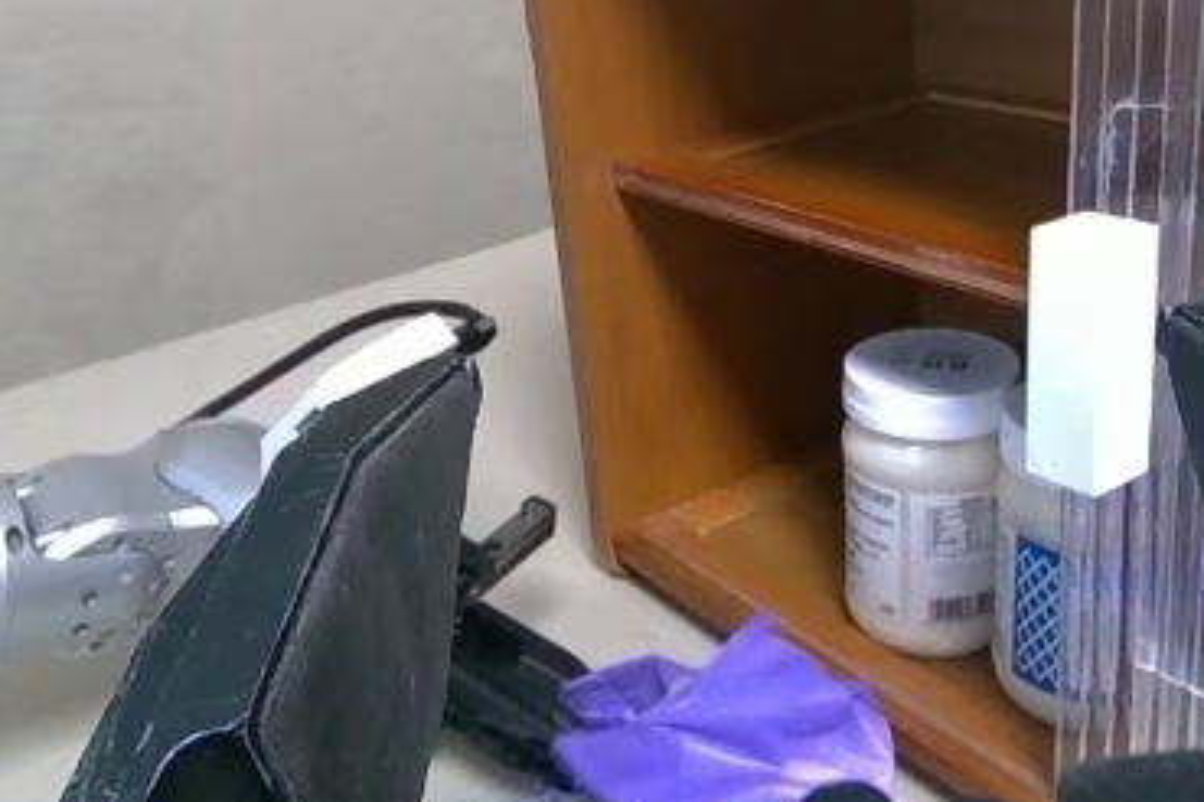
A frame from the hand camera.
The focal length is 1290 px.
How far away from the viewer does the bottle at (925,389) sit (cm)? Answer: About 35.3 cm from the camera.
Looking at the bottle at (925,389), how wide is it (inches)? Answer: I'd say 1.7 in.
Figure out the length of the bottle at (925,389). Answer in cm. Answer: Roughly 9.3 cm at its longest.
